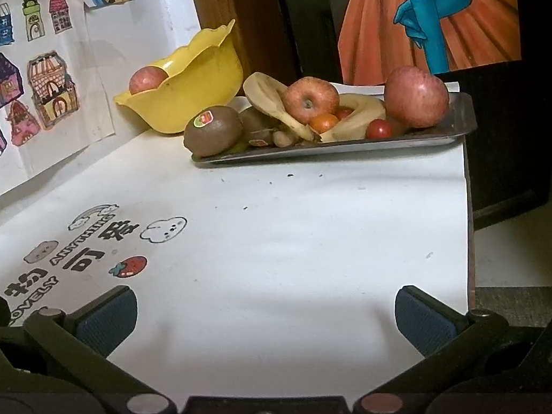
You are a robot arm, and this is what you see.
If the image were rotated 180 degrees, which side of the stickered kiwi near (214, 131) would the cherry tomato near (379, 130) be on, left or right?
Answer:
left
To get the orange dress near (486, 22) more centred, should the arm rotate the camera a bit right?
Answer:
yes
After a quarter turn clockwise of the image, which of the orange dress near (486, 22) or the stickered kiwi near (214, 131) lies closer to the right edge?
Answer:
the orange dress
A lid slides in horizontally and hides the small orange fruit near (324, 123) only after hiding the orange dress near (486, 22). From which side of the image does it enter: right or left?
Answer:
right
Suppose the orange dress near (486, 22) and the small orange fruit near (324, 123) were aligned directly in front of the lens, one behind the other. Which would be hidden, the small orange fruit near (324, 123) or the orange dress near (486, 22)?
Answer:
the orange dress
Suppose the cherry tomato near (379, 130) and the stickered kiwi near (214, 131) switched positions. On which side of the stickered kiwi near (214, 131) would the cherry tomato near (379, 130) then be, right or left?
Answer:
left
